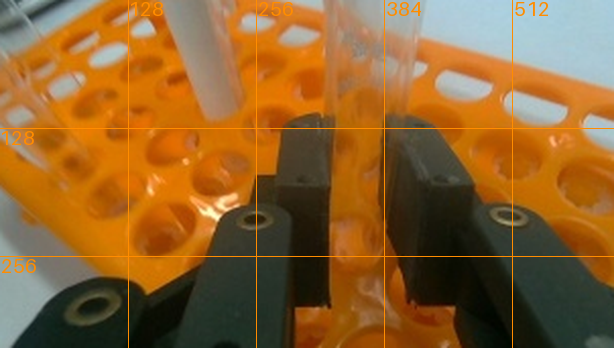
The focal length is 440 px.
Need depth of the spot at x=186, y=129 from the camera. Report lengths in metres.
0.147 m

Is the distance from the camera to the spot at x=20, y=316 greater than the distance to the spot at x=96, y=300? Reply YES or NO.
YES

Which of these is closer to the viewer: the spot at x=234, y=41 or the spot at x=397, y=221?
The spot at x=397, y=221

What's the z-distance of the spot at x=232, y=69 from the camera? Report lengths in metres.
0.136 m

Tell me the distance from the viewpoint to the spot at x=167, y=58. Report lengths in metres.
0.174 m

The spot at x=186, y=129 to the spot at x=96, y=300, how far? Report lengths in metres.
0.091 m

